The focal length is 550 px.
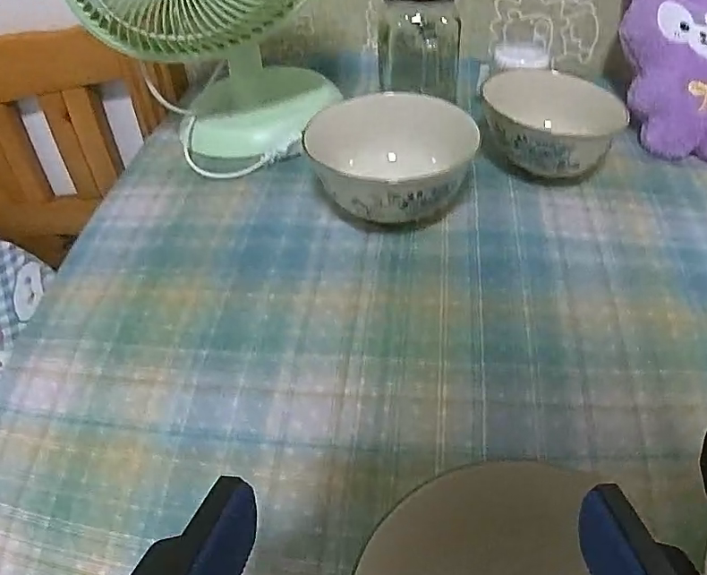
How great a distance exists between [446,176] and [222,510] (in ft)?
0.954

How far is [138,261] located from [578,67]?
52.4 centimetres

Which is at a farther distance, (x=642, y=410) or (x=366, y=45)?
(x=366, y=45)

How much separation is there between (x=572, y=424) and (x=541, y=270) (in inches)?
4.94

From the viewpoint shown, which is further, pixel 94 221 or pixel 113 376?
pixel 94 221

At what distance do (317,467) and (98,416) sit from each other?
14.8cm

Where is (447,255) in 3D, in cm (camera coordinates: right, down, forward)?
(6.8, -2.3, 39.2)

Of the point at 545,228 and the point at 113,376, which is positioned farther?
the point at 545,228

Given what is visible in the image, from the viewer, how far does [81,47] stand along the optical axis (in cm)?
60.5

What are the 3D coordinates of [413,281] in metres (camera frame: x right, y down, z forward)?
(0.041, -0.004, 0.377)

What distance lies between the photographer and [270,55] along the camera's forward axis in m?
0.634

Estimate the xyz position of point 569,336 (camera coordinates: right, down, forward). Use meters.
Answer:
(0.139, 0.030, 0.333)

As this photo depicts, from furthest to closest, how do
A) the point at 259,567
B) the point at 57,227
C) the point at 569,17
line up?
the point at 57,227, the point at 569,17, the point at 259,567

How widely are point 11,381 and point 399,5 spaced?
0.439 meters

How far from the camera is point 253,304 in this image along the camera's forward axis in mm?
374

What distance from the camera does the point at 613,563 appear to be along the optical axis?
0.264 ft

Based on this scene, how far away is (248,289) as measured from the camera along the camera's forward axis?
15.08 inches

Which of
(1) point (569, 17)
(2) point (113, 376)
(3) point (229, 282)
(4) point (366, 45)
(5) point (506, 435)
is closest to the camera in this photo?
(5) point (506, 435)

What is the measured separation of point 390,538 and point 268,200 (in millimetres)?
324

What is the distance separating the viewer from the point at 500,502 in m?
0.196

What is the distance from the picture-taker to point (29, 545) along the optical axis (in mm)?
258

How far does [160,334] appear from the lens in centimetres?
36.0

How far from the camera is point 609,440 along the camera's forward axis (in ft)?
0.920
